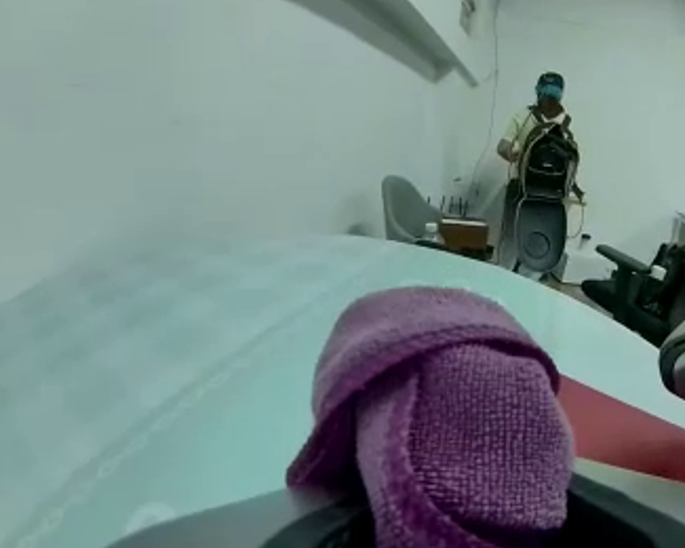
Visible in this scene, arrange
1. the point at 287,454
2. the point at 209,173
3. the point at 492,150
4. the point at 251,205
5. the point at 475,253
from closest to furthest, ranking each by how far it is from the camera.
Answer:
the point at 287,454, the point at 209,173, the point at 251,205, the point at 475,253, the point at 492,150

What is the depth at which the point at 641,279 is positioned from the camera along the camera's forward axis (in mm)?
797

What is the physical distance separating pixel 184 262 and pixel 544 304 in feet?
1.813

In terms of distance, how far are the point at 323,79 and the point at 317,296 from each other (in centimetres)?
86.7

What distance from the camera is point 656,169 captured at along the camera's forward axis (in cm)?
162.1

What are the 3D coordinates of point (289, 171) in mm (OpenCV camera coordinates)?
(-164, -301, 990)

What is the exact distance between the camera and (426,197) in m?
2.043

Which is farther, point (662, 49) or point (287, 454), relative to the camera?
point (662, 49)

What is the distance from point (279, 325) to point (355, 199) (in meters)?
1.065

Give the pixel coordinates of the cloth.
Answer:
[441,443]

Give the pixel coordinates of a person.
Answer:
[549,106]

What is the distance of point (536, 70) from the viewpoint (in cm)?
192.5

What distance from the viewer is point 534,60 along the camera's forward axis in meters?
1.907

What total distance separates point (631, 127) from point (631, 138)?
8.5 cm

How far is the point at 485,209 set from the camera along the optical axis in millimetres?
2438

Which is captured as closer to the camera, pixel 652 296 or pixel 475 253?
pixel 652 296

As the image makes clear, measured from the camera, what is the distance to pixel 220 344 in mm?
331

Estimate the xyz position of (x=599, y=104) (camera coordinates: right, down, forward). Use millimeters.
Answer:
(1796, -1390, 1741)

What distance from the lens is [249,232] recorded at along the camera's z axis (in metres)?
0.911
